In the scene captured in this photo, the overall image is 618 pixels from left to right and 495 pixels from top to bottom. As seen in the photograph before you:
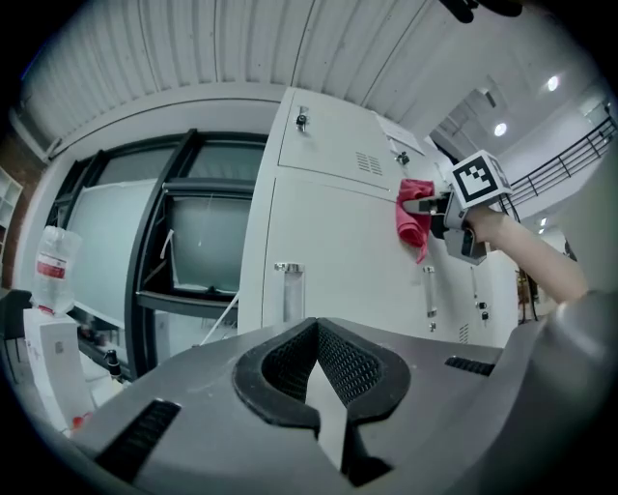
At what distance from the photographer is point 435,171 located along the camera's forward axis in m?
0.43

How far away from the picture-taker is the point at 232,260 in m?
1.01

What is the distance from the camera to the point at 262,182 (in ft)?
0.73

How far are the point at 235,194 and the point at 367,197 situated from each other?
986 mm

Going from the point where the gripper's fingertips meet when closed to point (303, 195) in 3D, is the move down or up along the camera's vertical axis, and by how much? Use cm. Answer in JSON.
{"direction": "up", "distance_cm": 13.8}

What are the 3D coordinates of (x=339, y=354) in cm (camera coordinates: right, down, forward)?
(1.7, 6.6, 7.7)

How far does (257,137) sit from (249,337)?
1.68 m

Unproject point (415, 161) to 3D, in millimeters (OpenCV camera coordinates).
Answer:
(356, -289, 398)

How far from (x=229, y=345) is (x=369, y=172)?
36.9cm

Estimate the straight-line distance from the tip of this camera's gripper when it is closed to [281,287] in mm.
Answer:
90

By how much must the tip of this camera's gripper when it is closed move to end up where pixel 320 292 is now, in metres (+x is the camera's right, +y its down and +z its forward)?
(0.004, 0.011, 0.087)

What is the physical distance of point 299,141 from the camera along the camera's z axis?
27.5 cm

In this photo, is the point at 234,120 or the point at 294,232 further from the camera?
the point at 234,120

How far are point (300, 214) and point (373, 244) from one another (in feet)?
0.44

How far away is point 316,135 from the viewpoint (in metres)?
0.30

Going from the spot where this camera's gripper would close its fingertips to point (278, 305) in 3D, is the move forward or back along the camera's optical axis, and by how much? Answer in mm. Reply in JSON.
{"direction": "forward", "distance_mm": 68}

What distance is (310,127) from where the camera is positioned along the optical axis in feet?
0.99

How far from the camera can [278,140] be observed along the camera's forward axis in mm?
262

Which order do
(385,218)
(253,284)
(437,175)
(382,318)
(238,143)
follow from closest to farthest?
(253,284), (382,318), (385,218), (437,175), (238,143)

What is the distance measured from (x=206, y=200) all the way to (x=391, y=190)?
119.3 centimetres

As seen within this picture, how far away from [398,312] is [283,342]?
0.23 meters

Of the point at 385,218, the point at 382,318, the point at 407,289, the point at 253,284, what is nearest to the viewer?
the point at 253,284

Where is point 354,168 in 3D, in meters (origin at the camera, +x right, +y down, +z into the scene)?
(0.094, -0.170, 0.291)

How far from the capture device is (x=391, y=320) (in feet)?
0.70

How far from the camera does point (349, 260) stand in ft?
0.73

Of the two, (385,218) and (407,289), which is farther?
(385,218)
